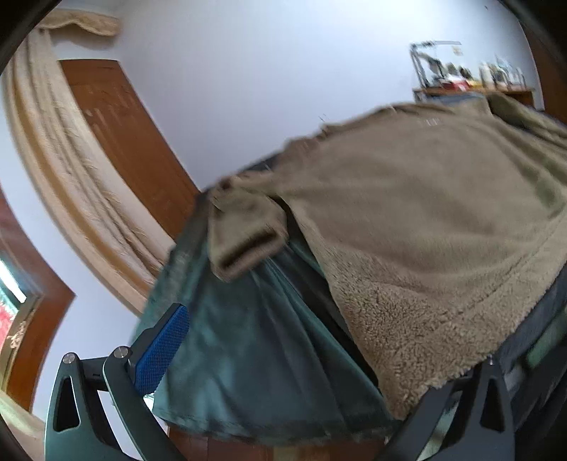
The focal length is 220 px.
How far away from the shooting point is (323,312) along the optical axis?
0.180m

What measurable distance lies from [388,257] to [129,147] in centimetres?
169.3

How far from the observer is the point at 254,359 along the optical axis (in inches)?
6.88

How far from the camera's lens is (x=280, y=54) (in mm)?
1223

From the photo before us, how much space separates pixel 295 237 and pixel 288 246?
1.5cm

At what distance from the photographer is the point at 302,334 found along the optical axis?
6.80 inches

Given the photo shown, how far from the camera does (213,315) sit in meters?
0.243

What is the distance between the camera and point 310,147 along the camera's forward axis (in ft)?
1.608

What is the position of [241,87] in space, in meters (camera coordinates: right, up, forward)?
(-0.306, 1.214, 1.387)

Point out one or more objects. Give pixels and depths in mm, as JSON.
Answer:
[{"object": "fleece", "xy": [425, 230], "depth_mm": 172}, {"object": "green cloth", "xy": [241, 347], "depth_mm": 191}]

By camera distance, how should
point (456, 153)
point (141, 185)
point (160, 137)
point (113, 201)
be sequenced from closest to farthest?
point (456, 153) < point (113, 201) < point (141, 185) < point (160, 137)

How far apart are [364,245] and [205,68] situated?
187.8cm

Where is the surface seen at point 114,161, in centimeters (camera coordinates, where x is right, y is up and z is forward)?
(-106.7, 50.7, 102.7)

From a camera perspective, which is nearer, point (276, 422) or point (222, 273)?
point (276, 422)

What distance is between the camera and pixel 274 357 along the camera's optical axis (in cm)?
16.8

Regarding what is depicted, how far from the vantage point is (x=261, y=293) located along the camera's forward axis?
23.4 centimetres

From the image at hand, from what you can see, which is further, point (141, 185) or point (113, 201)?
point (141, 185)

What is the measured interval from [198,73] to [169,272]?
68.23 inches
